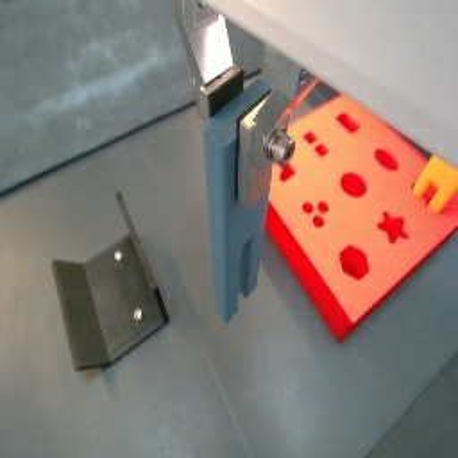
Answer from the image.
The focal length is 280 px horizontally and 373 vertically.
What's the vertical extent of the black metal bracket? 5.7cm
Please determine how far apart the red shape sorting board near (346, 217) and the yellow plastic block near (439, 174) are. 11.6cm
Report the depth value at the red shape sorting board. 36.2cm
